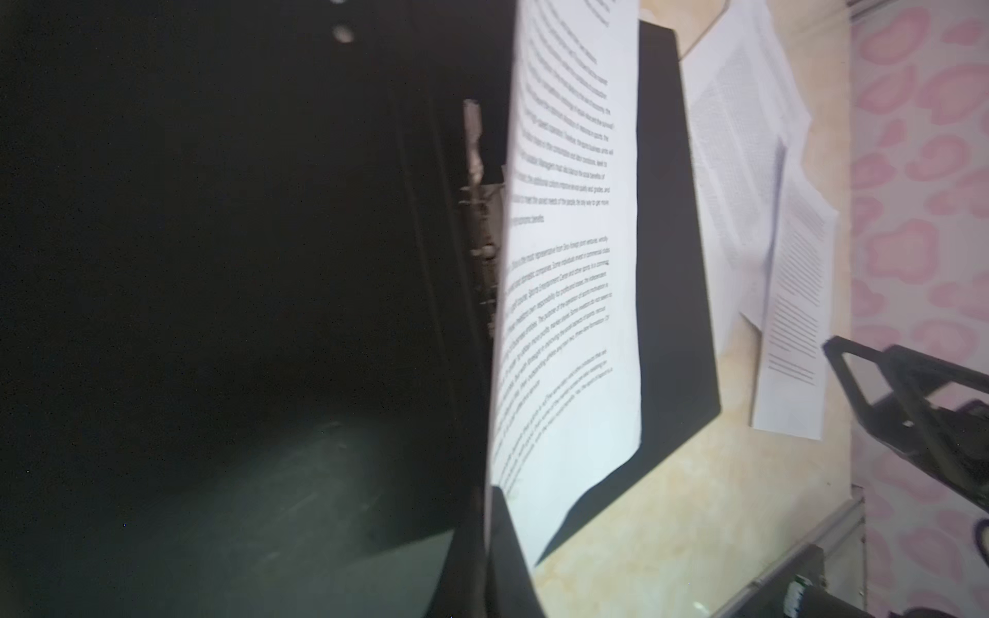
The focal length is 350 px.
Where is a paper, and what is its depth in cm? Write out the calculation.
Location: (788, 410)
Opposite edges: (786, 433), (808, 182)
Span in the image = √((808 - 786)² + (433 - 182)²) = 252 px
Physical span ≈ 29.7 cm
Depth = focal length × physical span / span in the image = 350 × 29.7 / 252 = 41.2 cm
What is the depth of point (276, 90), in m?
0.136
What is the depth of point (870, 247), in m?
0.554
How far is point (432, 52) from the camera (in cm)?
17.1
